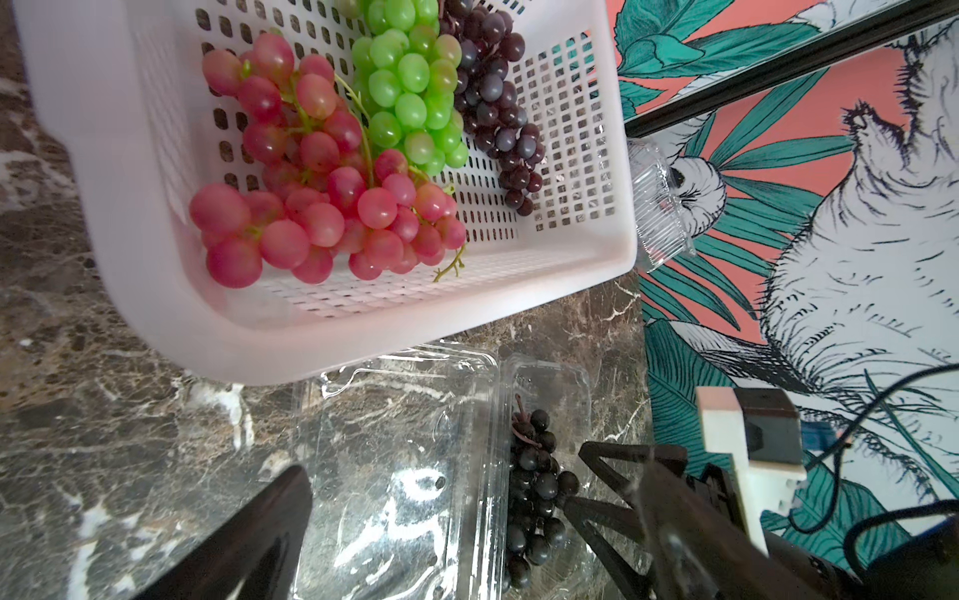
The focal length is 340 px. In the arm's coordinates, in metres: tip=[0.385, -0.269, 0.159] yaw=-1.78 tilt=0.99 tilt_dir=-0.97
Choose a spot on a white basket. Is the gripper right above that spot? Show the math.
White basket: pixel (125, 101)
Spot straight below the gripper: (291, 420)
Offset right in the image ~ -0.080 m
Offset up in the image ~ 0.086 m
Image right, in the arm's axes = (cos(yaw), sin(yaw)) = (cos(-1.78), sin(-1.78)) = (-0.208, -0.978)
Image up, in the arm's axes = (-sin(yaw), cos(yaw)) = (0.978, -0.208)
Move = offset right * image right + offset up * image up = -0.080 * (-0.208, -0.978) + 0.086 * (0.978, -0.208) = (0.101, 0.060) m
Goal = tip + move = (0.385, -0.269) + (0.101, 0.060) = (0.486, -0.209) m
Distance to move = sqrt(0.101**2 + 0.060**2) = 0.117 m
Lined up (within 0.02 m)? 0.117 >= 0.02, so no
